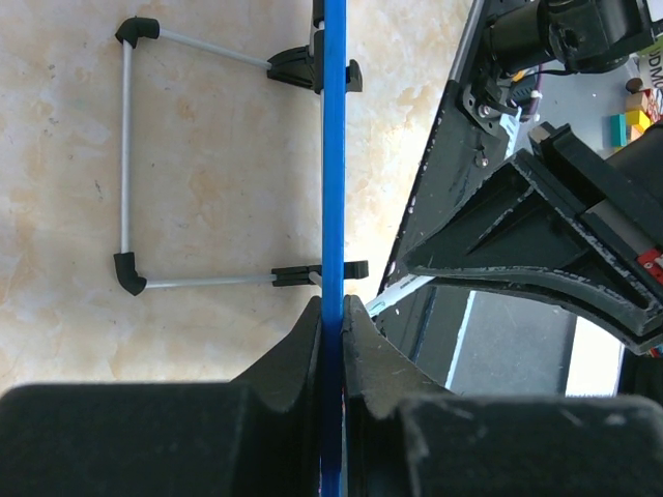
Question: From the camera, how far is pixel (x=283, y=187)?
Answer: about 32.6 cm

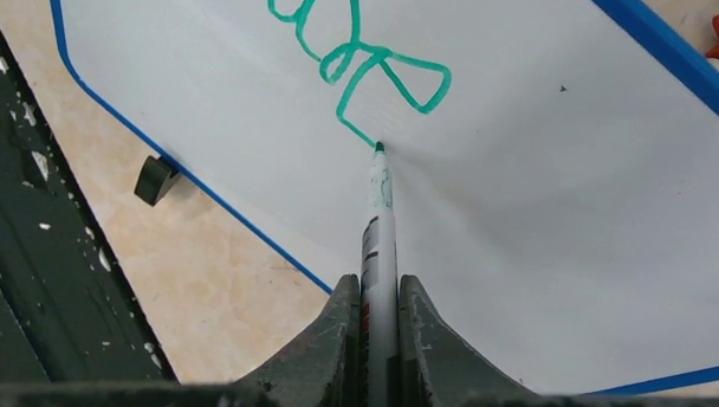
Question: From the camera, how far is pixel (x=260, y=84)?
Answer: about 19.9 cm

